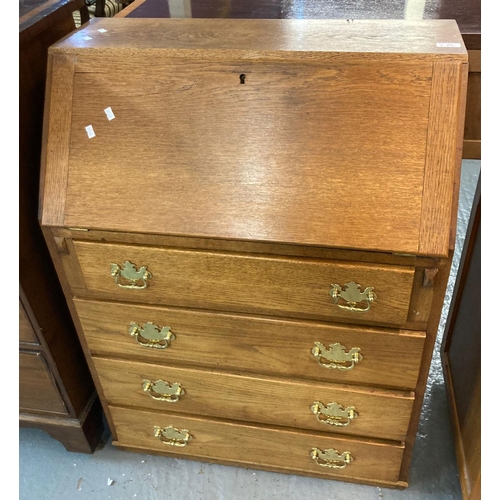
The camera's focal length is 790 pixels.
- Taking depth into account, what's the distance between the fall front desk lid @ x=257, y=132 and the long drawer @ x=254, y=343, in centimeters? Round it. Format: JSON
- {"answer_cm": 43}
- need width of the oak bureau
Report lengths in centimeters. Round it. Format: JSON
- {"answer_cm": 78}
- How long is the long drawer @ x=254, y=343 please, in centimeters? Round it. Format: JSON
- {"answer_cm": 69}
- In the real world, how long is the brass drawer handle @ x=336, y=356, in centimeters? Round it. Format: JSON
- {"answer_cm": 10}
- Before I go further, how long is the fall front desk lid, in centimeters? Round it. Format: JSON
- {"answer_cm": 77}
- From where this photo was taken, how far away is the brass drawer handle @ x=336, y=356, in centimeters? Round it. Format: JSON
- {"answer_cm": 158}
